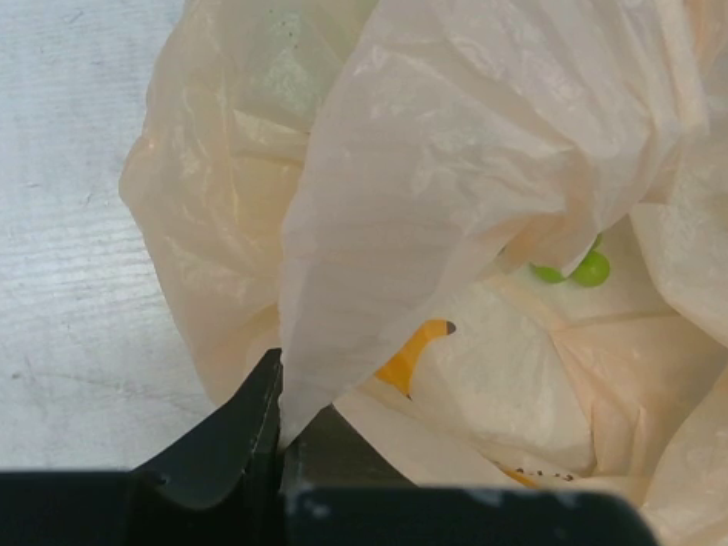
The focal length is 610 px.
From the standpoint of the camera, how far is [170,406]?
273mm

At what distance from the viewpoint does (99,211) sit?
269mm

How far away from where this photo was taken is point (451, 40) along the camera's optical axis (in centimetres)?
13.7

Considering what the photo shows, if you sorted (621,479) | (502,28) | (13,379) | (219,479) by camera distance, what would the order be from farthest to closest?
1. (621,479)
2. (13,379)
3. (502,28)
4. (219,479)

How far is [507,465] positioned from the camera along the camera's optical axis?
0.991 ft

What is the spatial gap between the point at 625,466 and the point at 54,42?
349 millimetres

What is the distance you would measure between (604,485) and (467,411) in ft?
0.252

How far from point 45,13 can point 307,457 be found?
0.272 meters

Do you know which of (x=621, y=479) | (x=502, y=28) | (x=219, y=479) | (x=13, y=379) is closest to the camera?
(x=219, y=479)

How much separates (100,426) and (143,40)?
180 millimetres

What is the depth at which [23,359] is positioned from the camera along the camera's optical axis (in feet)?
0.846

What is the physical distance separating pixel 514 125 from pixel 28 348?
229mm

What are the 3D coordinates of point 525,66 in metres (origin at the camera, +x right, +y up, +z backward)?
(0.036, 0.046, -0.140)

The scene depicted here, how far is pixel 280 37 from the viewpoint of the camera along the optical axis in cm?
22.7

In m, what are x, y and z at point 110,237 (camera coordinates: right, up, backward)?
(-0.117, 0.016, -0.270)

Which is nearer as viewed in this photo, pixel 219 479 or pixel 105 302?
pixel 219 479

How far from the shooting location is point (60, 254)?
26.4cm

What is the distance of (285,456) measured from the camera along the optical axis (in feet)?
0.287

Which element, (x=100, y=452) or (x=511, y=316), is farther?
(x=511, y=316)

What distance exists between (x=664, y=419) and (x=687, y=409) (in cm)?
1.2

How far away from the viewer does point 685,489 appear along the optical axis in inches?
10.78

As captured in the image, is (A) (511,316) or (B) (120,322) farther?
(A) (511,316)

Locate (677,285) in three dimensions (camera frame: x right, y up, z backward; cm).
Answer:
(12.9, -0.5, -26.0)
